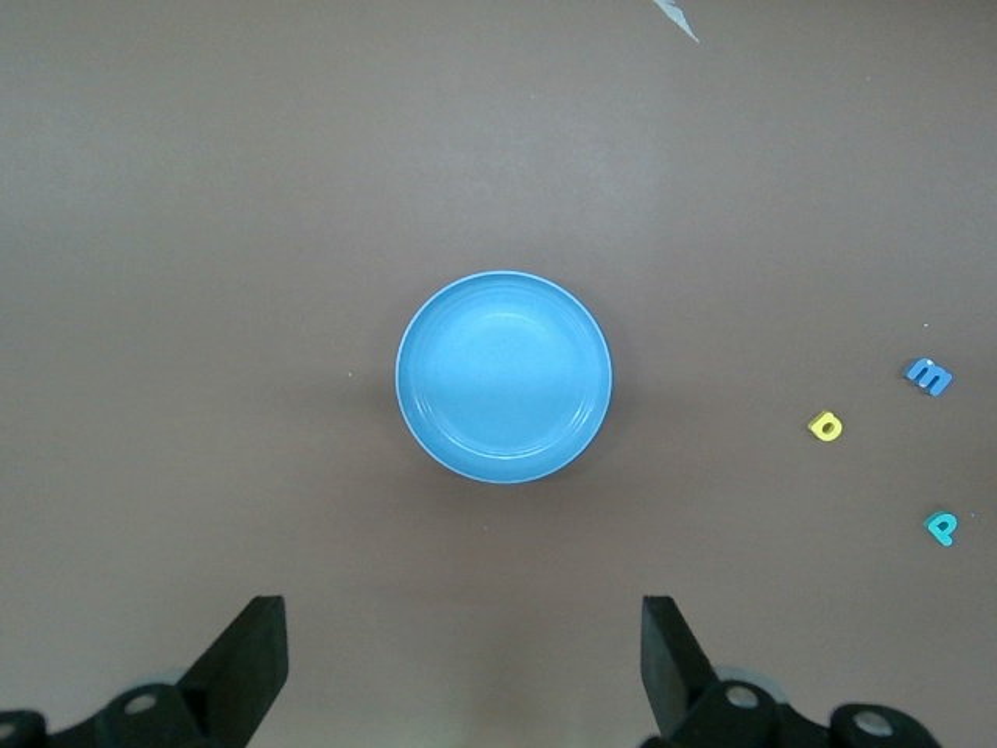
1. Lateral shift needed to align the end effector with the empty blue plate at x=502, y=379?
9 millimetres to the right
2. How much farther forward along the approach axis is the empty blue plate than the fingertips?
about 408 millimetres
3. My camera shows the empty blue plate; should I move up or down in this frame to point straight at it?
up
